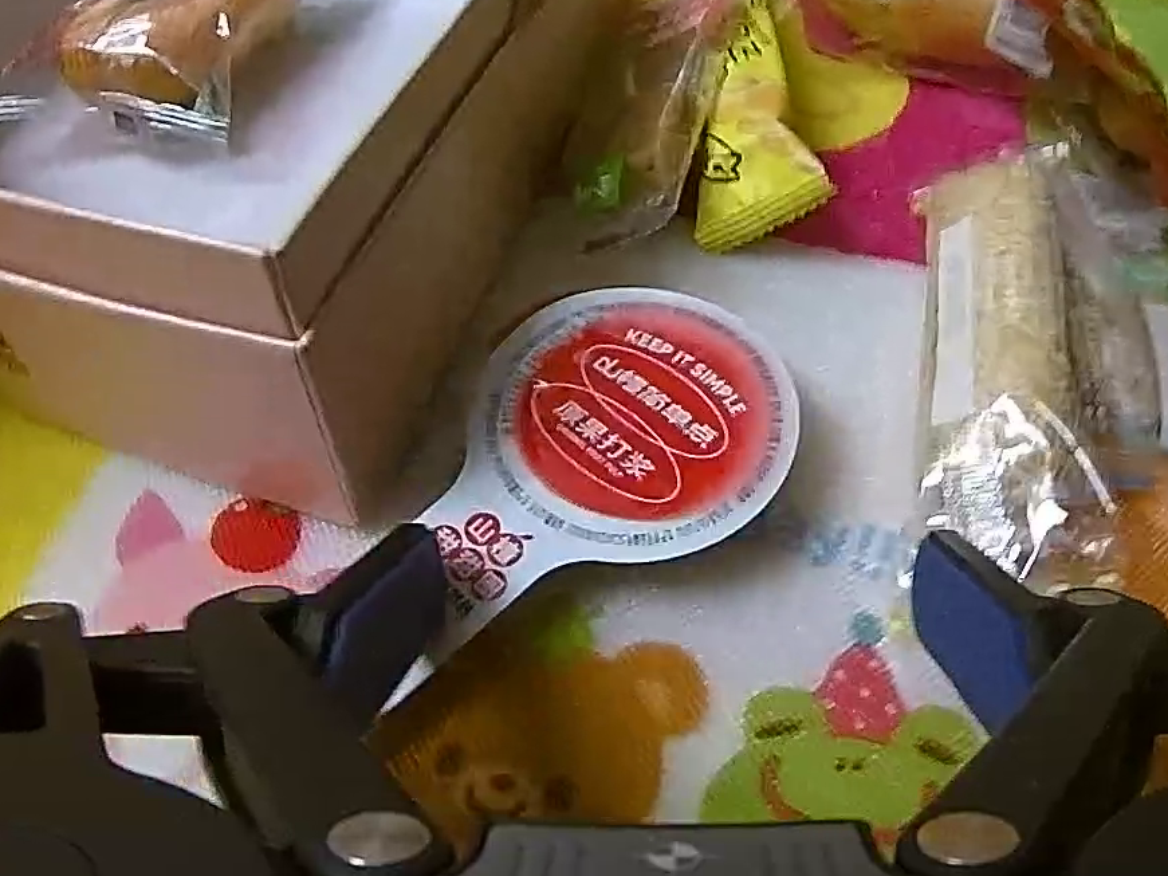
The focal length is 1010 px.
The red round label is approximately 47 millimetres in width.
The depth of the red round label is 178 millimetres.
The box at pixel (x=254, y=319) appears at a camera distance of 137 millimetres.
